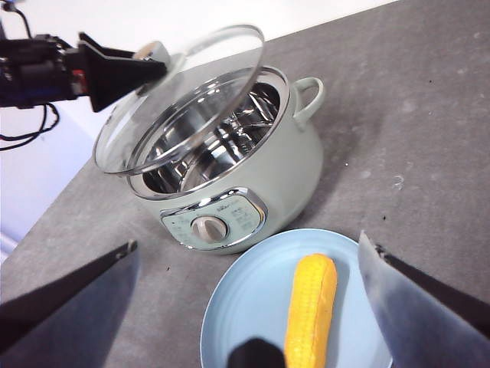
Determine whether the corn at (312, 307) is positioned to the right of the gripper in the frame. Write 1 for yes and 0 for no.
1
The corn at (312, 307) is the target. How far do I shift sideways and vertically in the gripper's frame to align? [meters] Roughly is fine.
Aligning the claw with the corn at (312, 307) in the gripper's frame takes 0.06m to the right and 0.15m down.
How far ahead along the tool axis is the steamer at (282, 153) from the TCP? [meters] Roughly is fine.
Approx. 0.24m.
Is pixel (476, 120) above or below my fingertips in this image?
Pixel (476, 120) appears above the fingertips in the image.
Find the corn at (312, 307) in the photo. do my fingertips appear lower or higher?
In the photo, the fingertips appear higher than the corn at (312, 307).
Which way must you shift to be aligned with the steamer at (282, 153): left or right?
Right, judging by the image.
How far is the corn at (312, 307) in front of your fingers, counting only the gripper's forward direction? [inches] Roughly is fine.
Around 5in to go.
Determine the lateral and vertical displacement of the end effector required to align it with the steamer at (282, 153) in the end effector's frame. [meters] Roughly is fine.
Move the gripper 0.03m to the right and 0.03m down.
